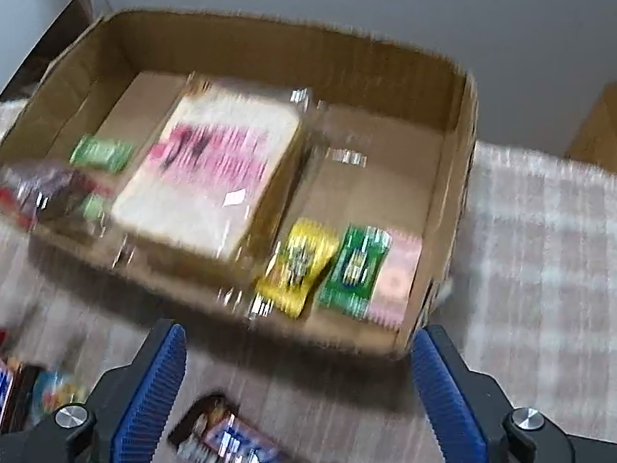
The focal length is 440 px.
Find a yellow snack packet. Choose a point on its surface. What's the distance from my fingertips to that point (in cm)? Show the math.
Where the fingertips would meet: pixel (298, 339), depth ≈ 12.9 cm
Yellow snack packet: pixel (298, 260), depth ≈ 22.7 cm
Ahead = object depth − fingertip depth = 22.7 − 12.9 = 9.8 cm
Right of the fingertips ≈ 0.1 cm
Down from the fingertips ≈ -1.4 cm
Distance = √(ahead² + right² + down²) = √(9.8² + 0.1² + (-1.4)²) = 9.9 cm
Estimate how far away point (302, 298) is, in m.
0.217
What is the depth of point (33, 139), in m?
0.250
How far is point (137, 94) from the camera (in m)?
0.312
